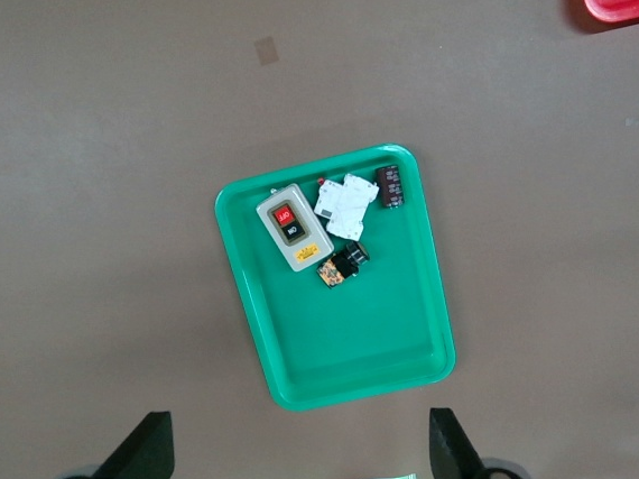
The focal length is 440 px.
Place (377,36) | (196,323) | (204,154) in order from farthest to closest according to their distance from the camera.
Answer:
(196,323) → (204,154) → (377,36)

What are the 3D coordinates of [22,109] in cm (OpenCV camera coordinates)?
(-38.0, -16.7, 56.9)

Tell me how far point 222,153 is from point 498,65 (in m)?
0.363

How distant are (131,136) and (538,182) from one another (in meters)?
0.533

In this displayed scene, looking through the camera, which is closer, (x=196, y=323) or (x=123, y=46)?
(x=123, y=46)

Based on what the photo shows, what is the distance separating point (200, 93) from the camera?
1.824 feet

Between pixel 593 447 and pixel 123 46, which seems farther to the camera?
pixel 593 447

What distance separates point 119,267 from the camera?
60.8 cm

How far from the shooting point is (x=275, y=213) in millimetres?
530

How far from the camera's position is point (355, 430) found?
25.44 inches

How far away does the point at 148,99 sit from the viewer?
1.837ft

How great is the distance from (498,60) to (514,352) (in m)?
0.396

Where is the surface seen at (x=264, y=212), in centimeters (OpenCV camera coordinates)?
(-6.7, -3.2, 53.3)

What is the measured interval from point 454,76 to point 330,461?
0.579 metres

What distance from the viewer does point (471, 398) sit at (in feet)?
2.061

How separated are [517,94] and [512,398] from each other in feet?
1.403

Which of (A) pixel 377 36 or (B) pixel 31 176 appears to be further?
(B) pixel 31 176

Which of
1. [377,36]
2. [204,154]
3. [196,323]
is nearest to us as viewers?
[377,36]

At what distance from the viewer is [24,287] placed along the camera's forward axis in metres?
0.620

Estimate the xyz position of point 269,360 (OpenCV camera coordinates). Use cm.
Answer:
(-6.9, 16.8, 59.9)

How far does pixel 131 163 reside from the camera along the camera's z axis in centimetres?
57.8

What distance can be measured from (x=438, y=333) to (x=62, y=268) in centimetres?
53.3

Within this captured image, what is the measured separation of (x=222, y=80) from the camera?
55.2cm
